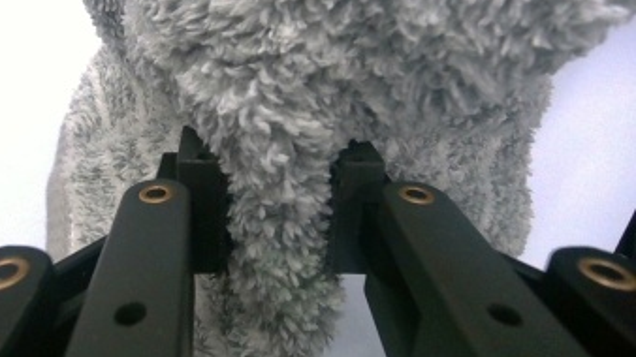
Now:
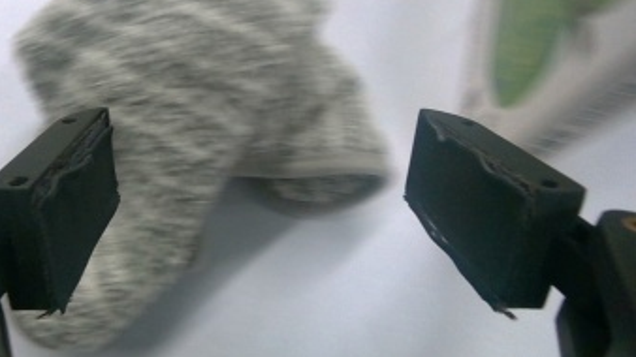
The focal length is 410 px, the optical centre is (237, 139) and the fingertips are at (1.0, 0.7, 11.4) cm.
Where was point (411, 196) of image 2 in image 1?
[127, 198]
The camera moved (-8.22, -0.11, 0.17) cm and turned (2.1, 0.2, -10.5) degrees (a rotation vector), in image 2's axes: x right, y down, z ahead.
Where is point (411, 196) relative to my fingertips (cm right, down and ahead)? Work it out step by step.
Match in image 1: (127, 198)
Lens distortion: small
With the camera's turn undone = (127, 198) rotated by (-2.1, -0.2, 10.5) degrees = (115, 192)
Disparity in x = 115 - 411 = -296 px
Pixels from centre = 115 - 237 = -122 px
Depth = (focal length · move right - pixels from centre · move ahead) / disparity = (410 · (-8.22) - (-122) · 0.17) / (-296) = (-3370.2 - (-20.74)) / (-296) = -3349.46 / (-296) = 11.3 cm
Right of the camera = (x - centre x) · depth / focal length = (411 - 237) · 11.3 / 410 = 4.8 cm
Down from the camera = (y - centre y) · depth / focal length = (196 - 139) · 11.3 / 410 = 1.6 cm
Offset = (right, down, depth) - fingertips = (4.8, 1.6, 11.3) - (1.0, 0.7, 11.4) = (3.8, 0.9, -0.1) cm
If I closed now, would that point be between the fingertips? maybe
